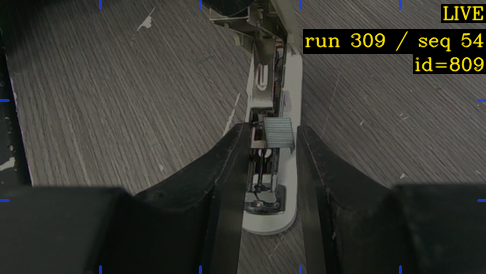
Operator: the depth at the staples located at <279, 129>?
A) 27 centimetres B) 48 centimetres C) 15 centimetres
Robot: C
